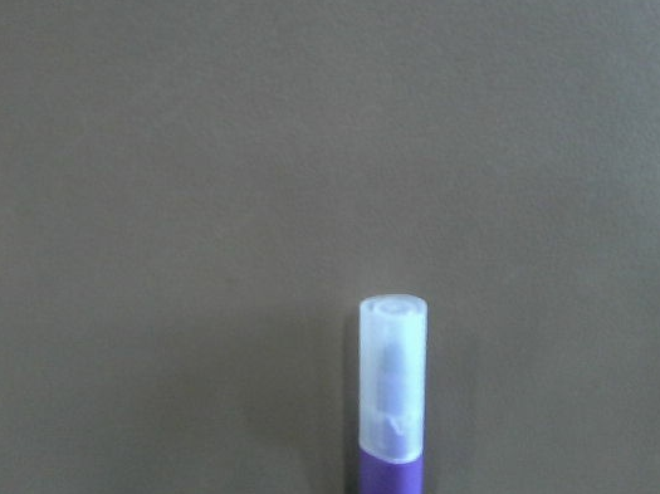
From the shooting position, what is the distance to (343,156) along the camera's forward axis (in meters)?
0.135

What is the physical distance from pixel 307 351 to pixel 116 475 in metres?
0.059

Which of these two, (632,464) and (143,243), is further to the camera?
(632,464)

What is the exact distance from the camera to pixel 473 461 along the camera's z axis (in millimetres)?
157

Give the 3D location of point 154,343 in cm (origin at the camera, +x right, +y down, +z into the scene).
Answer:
(-4.3, 2.4, 14.4)

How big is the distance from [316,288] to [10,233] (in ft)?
0.237

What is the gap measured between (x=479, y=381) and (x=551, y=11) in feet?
0.301

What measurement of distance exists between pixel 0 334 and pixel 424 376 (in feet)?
0.342

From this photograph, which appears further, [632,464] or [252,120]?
[632,464]

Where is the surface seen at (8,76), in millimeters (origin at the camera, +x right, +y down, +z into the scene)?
(-71, -38, 127)

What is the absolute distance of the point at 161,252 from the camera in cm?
13.9

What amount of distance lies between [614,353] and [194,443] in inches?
4.37

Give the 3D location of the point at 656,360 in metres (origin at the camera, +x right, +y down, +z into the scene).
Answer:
(0.086, 0.030, 0.153)

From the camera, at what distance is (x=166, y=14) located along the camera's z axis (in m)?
0.126

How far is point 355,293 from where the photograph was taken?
144mm

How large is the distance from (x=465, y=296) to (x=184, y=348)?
0.071m

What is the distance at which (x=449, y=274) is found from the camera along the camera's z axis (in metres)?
0.144

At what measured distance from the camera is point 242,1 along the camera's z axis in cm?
12.6

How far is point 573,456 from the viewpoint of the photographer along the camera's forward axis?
159mm

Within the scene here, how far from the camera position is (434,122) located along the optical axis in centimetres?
13.5

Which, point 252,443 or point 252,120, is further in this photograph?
point 252,443
